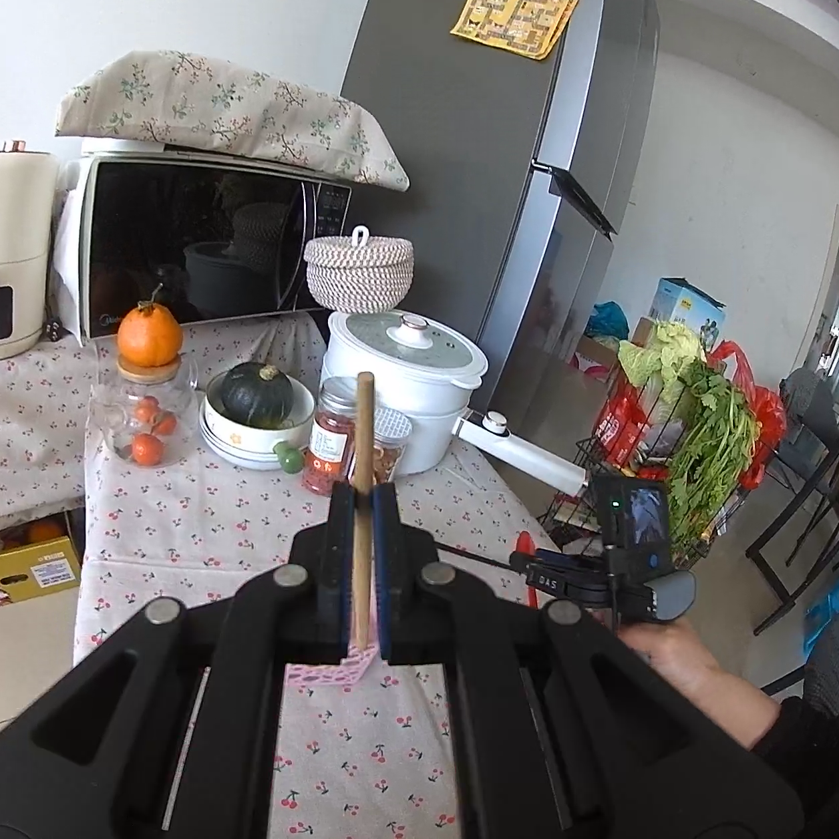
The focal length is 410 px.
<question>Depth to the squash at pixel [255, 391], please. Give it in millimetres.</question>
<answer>511</answer>
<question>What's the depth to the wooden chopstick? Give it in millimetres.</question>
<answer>134</answer>
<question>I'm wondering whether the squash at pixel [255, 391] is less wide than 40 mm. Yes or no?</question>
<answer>No.</answer>
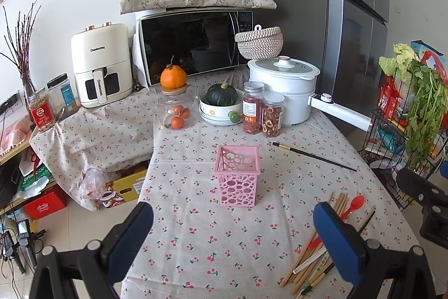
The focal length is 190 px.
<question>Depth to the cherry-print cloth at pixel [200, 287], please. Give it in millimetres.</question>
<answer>240</answer>
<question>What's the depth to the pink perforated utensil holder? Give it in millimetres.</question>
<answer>384</answer>
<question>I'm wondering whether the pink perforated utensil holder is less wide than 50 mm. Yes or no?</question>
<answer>No.</answer>
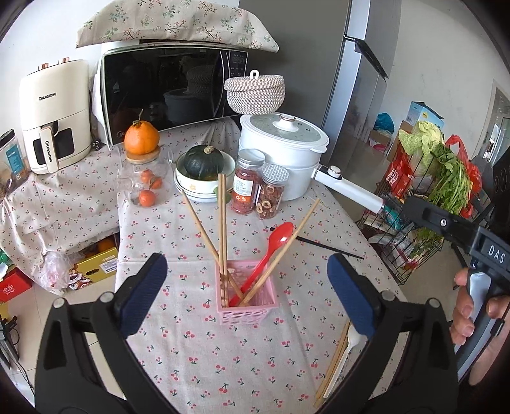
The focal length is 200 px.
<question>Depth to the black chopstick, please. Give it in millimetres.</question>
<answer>430</answer>
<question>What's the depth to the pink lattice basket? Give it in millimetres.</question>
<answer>275</answer>
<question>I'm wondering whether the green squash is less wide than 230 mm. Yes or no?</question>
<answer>Yes.</answer>
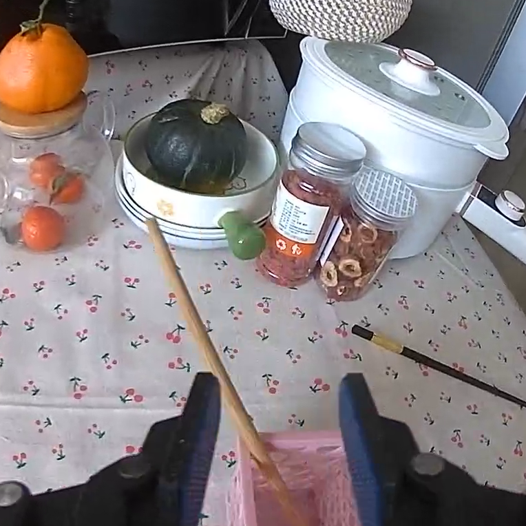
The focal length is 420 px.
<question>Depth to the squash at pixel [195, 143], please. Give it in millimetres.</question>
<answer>352</answer>
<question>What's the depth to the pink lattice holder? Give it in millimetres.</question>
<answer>258</answer>
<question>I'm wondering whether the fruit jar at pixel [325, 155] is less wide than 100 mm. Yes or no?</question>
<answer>Yes.</answer>
